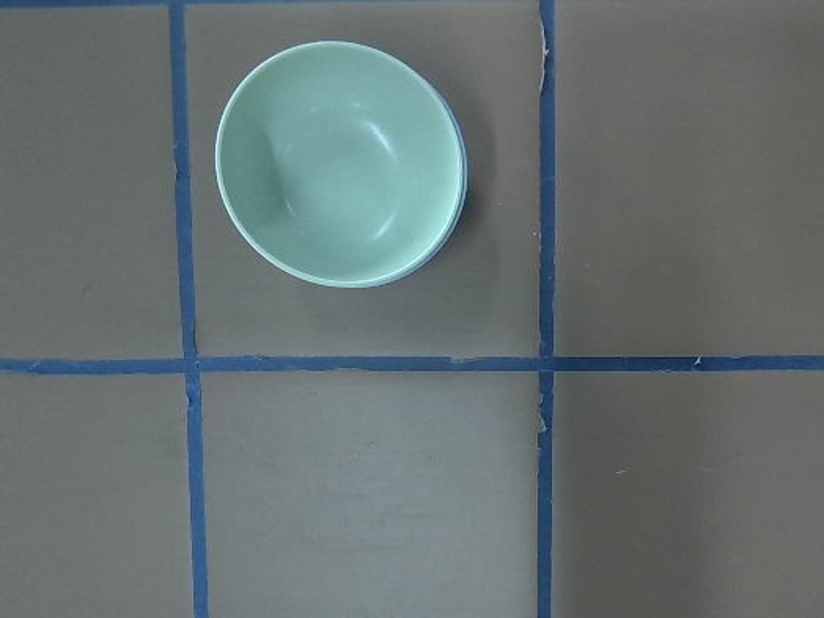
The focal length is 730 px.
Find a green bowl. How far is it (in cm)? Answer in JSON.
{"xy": [338, 158], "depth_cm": 46.4}
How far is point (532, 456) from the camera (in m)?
0.50
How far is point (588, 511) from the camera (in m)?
0.50
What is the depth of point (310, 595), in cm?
51.0
